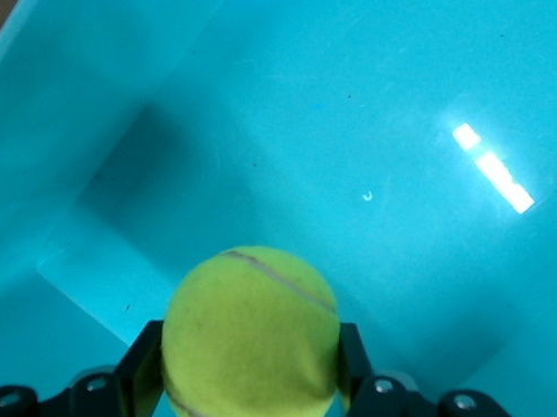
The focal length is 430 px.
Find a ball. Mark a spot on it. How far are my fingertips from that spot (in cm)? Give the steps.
Where the fingertips would meet: at (254, 343), depth ≈ 16.4 cm
Ball: at (251, 348), depth ≈ 13.0 cm
Ahead = object depth - fingertip depth = 13.0 - 16.4 = -3.4 cm
Right of the fingertips ≈ 0.1 cm
Down from the fingertips ≈ -1.1 cm
Straight-line distance = √(ahead² + right² + down²) = √((-3.4)² + 0.1² + (-1.1)²) = 3.6 cm
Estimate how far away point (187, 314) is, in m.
0.135
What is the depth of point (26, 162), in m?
0.160
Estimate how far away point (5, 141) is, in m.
0.141
